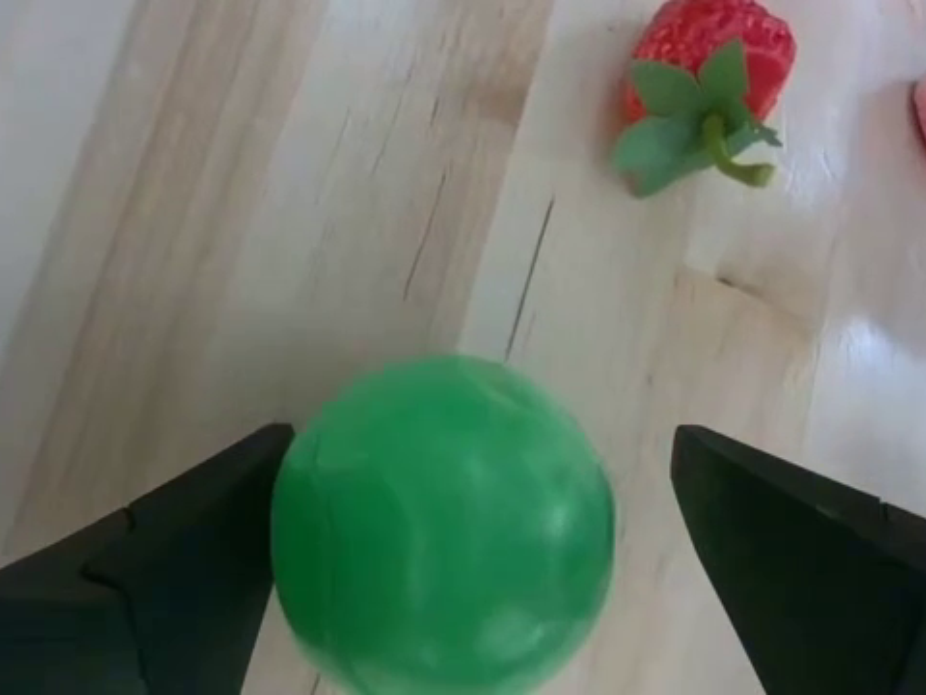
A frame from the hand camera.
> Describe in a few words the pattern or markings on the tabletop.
Wood grain with dark cracks
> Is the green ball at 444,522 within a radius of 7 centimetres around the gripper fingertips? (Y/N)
Y
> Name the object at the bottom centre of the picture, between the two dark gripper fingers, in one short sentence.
It is a shiny green ball.
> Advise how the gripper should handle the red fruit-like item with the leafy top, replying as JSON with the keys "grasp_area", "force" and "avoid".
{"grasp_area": "the sides of the red body", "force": "gentle", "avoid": "pulling on the leaves or stem"}
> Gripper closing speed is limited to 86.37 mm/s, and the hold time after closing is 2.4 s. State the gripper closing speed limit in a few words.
86.37 mm/s
